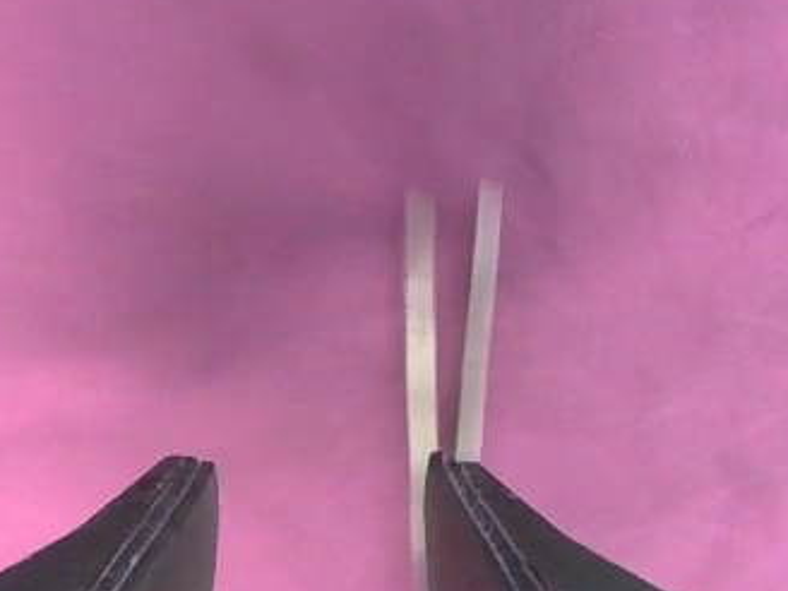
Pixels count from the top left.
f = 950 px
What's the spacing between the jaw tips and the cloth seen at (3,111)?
~2.7 inches
